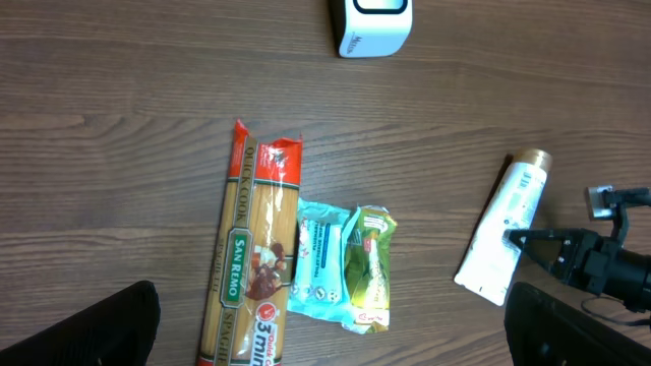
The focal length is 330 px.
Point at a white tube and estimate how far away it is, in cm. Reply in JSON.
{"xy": [486, 269], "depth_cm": 43.6}
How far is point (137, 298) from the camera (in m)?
0.085
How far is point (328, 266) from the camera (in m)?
0.358
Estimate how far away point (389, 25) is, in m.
0.403
